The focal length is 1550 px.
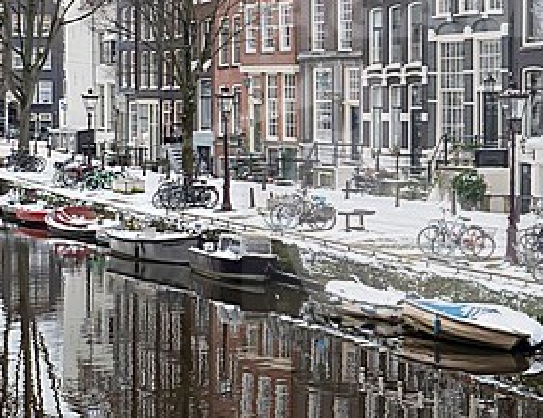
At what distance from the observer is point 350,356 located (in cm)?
2821

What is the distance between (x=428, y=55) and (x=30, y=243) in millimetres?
14431

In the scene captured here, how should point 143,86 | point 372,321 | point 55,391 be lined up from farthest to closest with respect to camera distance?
point 143,86
point 372,321
point 55,391

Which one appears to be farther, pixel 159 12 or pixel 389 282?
pixel 159 12

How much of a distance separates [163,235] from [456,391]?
18645mm

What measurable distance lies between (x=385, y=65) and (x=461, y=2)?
21.5ft

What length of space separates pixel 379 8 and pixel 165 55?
28.0ft

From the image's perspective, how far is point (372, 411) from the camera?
23404mm

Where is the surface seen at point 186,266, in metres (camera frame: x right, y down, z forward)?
(-2.22, 1.50, 40.94)

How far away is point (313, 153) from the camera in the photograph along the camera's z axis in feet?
191

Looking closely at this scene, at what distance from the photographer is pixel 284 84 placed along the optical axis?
207 ft

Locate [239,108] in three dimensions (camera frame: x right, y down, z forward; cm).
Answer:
(-139, -435, 6712)

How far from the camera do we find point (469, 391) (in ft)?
80.5

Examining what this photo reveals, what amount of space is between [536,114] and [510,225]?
13.9 meters

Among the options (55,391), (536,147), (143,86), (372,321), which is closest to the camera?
(55,391)

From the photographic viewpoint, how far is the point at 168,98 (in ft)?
240

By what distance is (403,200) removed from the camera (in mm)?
47308

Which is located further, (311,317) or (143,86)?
(143,86)

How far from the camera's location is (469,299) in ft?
95.2

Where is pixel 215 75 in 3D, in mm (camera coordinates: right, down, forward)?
(-2519, -6064, 70313)

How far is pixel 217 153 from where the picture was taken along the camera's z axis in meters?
64.9

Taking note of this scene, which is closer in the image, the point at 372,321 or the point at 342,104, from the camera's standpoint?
the point at 372,321

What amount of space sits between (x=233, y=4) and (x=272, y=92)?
4324 millimetres
